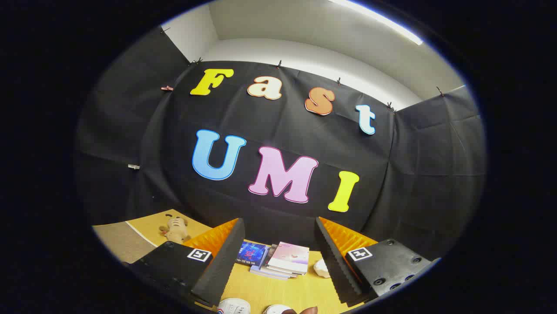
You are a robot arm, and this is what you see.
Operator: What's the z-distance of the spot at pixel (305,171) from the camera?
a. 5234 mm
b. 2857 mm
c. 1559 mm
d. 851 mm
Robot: d
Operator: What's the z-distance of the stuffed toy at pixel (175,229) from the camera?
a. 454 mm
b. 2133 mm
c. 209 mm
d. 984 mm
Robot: a
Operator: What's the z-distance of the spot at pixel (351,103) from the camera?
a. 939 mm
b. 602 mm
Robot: a
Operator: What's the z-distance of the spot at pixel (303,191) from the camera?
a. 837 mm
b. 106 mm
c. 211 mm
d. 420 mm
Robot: a
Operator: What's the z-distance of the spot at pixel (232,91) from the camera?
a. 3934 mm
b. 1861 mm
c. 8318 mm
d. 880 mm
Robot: d
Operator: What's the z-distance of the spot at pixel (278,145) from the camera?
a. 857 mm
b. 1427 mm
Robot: a
